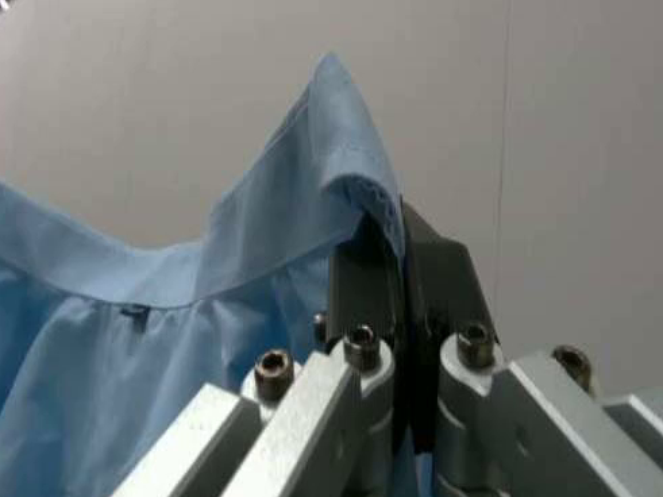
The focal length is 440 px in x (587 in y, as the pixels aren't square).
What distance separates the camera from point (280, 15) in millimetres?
995

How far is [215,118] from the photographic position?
42.28 inches

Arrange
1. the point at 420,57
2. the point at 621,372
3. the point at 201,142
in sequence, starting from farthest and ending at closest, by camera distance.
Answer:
1. the point at 201,142
2. the point at 420,57
3. the point at 621,372

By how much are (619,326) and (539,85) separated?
28.9 centimetres

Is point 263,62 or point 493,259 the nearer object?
point 493,259

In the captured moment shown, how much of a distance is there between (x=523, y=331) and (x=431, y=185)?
24.0 centimetres

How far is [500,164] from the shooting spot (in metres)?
0.680

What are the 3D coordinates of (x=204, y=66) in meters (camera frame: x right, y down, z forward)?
(-0.327, -0.351, 1.133)

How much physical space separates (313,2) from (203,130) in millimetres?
367

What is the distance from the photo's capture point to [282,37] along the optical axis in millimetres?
979

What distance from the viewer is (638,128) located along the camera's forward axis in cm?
56.5

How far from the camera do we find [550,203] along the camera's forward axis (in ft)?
2.054

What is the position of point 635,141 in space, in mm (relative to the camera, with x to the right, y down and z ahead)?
(407, -108, 566)

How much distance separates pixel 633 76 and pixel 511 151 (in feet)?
0.577

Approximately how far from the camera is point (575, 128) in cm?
61.6

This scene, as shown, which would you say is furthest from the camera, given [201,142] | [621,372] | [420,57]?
[201,142]

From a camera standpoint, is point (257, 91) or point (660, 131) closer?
point (660, 131)

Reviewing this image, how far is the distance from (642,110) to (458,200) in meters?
0.268

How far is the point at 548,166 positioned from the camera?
63.3 cm

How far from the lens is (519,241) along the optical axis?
64.7 cm

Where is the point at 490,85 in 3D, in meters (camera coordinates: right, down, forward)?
(0.262, -0.201, 0.706)

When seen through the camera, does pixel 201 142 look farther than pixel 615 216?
Yes

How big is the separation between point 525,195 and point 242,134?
628 mm
